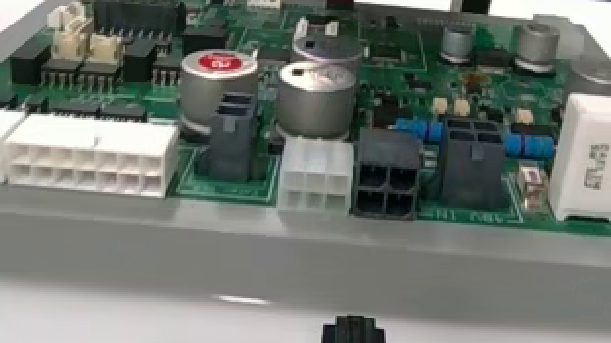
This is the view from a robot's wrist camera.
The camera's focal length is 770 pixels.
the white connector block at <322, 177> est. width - 1.4 cm.
